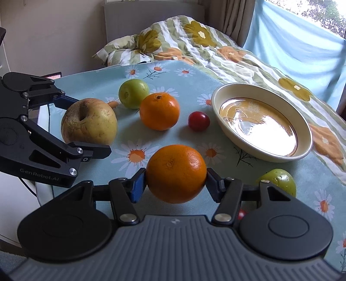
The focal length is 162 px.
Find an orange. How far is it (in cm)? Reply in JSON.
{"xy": [176, 174], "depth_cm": 11.6}
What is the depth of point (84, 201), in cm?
6.6
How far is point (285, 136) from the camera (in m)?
0.243
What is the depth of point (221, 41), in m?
1.269
